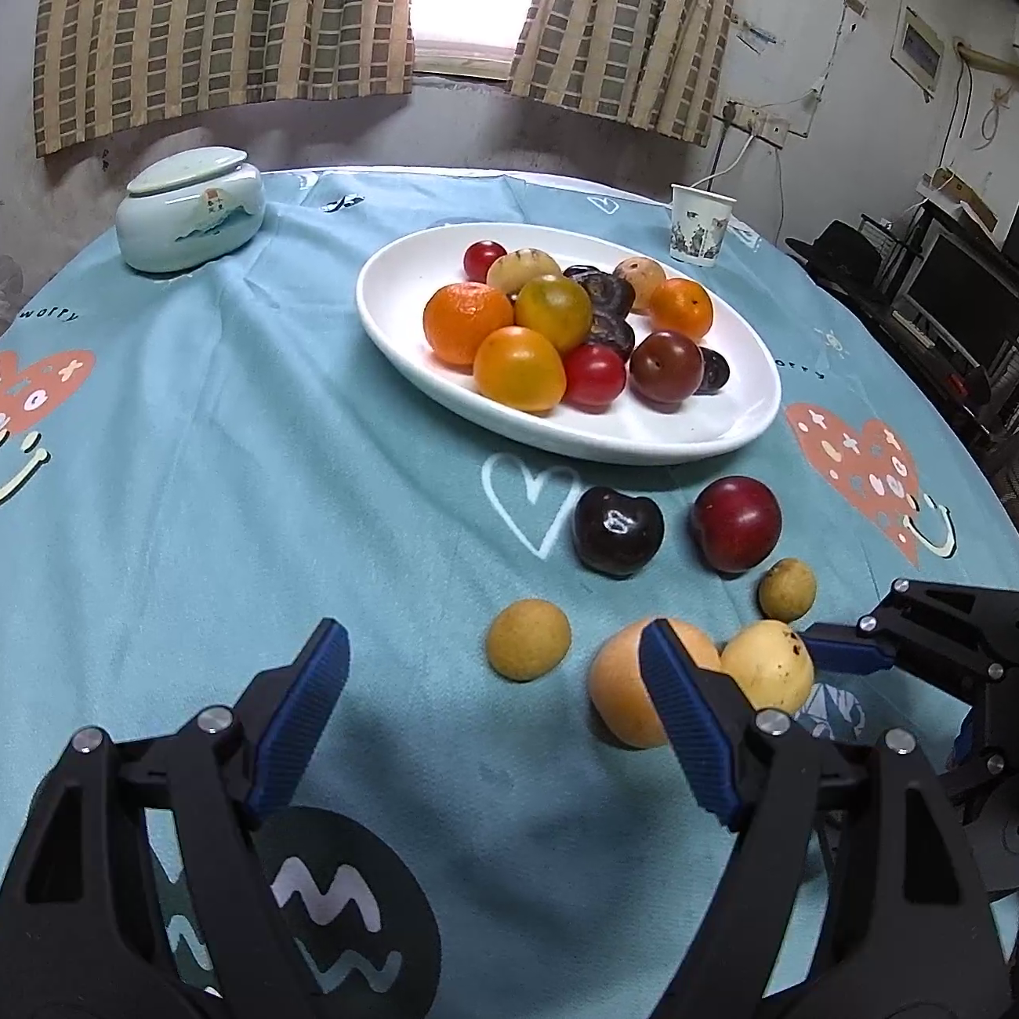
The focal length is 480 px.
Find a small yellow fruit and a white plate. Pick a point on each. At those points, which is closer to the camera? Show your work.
Small yellow fruit: pixel (529, 638), depth ≈ 14.2 cm
White plate: pixel (407, 270), depth ≈ 27.9 cm
Compare the depths: 14.2 < 27.9
Closer: small yellow fruit
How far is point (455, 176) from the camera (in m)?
0.494
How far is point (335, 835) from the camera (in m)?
0.108
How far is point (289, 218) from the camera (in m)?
0.355
